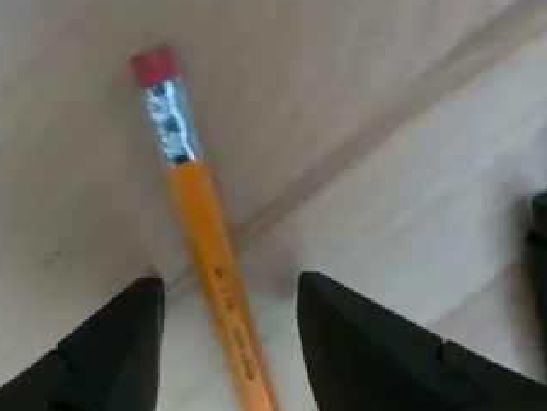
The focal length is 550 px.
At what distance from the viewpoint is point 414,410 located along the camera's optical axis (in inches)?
2.67

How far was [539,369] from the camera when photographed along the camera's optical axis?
0.129 meters

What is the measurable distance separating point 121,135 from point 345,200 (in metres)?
0.041

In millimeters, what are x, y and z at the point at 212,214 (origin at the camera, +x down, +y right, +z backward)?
(2, -11, -98)

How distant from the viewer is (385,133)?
3.99 inches

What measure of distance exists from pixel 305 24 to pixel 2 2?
4.9 centimetres

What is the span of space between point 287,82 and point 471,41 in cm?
3.3

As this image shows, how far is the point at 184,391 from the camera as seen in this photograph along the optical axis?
0.348ft

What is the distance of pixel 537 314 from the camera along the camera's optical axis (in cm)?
12.6

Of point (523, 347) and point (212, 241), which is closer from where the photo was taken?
point (212, 241)

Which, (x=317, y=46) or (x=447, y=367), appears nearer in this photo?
(x=447, y=367)

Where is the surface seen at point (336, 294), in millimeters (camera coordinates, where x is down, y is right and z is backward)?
(15, 10, -96)

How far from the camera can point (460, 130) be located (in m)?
0.105

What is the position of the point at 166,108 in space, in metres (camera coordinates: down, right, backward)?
(-0.016, -0.018, -0.091)

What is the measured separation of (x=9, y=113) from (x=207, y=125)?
33mm

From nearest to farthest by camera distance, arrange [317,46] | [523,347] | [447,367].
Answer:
[447,367], [317,46], [523,347]

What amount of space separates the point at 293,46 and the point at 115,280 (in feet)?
0.169

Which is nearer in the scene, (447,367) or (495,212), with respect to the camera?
(447,367)

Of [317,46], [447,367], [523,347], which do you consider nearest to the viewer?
[447,367]

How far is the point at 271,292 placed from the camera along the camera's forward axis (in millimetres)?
104

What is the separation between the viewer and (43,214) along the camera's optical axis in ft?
0.295

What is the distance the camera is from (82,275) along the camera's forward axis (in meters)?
0.095

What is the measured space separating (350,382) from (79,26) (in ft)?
0.223
